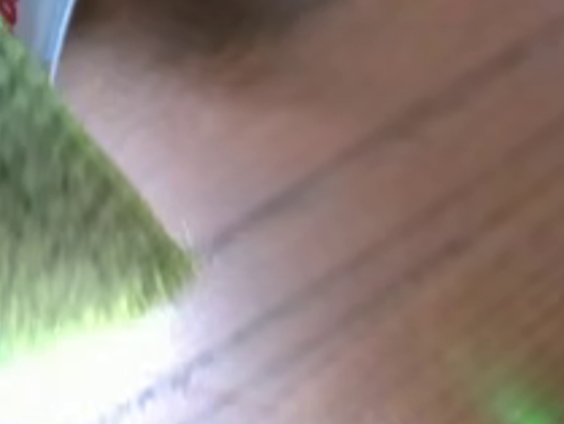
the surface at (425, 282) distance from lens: 14.9 centimeters
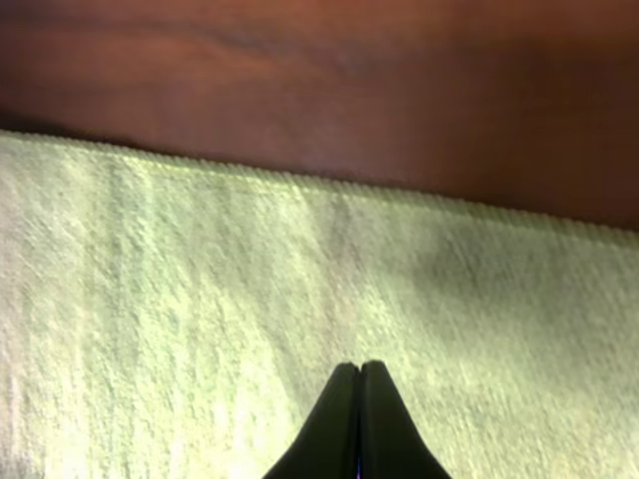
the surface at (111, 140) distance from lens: 14.0 centimeters
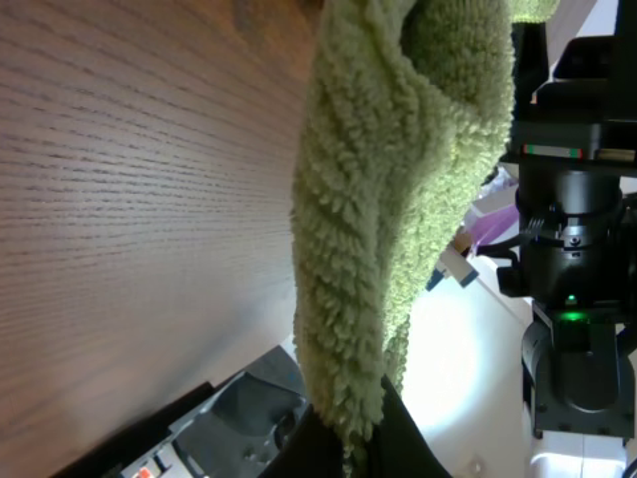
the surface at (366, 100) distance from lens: 8.3 centimeters
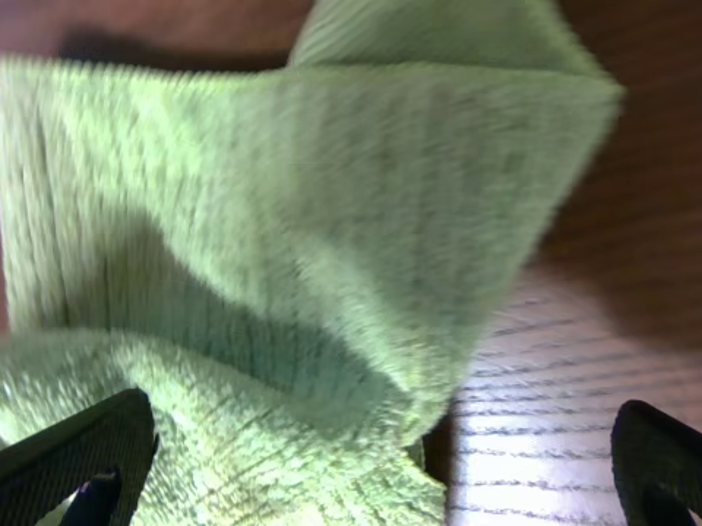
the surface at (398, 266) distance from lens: 12.0 centimeters
